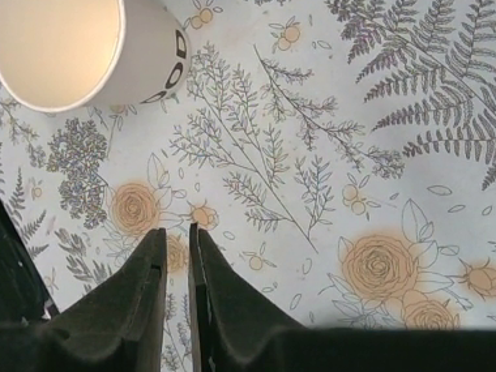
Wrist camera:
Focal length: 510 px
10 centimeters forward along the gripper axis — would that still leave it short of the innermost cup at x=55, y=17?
yes

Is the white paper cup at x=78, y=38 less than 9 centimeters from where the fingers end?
no

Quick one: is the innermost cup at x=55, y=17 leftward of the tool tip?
yes

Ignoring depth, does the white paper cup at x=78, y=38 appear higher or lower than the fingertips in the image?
higher

